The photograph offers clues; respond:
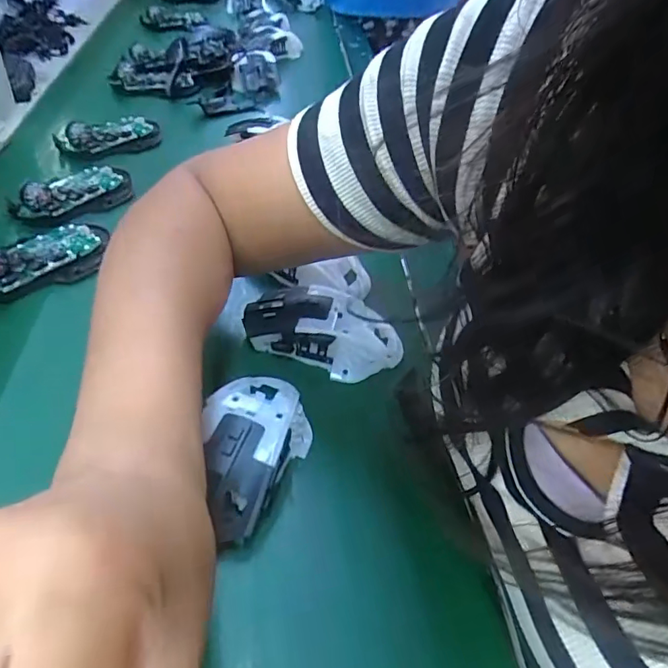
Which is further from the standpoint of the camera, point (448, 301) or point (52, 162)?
point (52, 162)

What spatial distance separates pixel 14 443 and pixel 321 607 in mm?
231

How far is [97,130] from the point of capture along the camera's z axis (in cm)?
56.3

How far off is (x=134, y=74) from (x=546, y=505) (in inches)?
28.38

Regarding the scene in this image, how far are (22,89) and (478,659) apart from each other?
0.74 metres

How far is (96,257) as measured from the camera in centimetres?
43.2

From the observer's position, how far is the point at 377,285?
0.44 metres

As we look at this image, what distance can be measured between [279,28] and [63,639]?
904 millimetres

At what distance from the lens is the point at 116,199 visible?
49.9 cm

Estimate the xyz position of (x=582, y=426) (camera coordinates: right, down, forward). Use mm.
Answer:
(91, 34, 195)

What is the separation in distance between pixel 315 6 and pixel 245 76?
0.44 metres

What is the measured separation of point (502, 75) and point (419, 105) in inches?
1.40

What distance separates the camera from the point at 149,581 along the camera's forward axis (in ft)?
0.38

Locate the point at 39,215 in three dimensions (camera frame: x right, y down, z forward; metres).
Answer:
(-0.258, -0.104, 0.459)

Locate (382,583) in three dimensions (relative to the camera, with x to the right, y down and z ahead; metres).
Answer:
(0.029, 0.149, 0.316)

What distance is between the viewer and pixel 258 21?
0.86 meters

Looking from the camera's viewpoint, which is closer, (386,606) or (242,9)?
(386,606)

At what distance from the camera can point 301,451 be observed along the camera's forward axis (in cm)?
32.7

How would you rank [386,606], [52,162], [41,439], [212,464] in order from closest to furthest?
[212,464] → [386,606] → [41,439] → [52,162]

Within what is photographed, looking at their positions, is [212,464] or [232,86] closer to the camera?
[212,464]

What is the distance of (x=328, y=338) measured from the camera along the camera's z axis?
1.187 ft

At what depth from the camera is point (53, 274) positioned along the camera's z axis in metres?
0.41

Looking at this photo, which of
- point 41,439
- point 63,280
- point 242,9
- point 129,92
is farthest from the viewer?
point 242,9
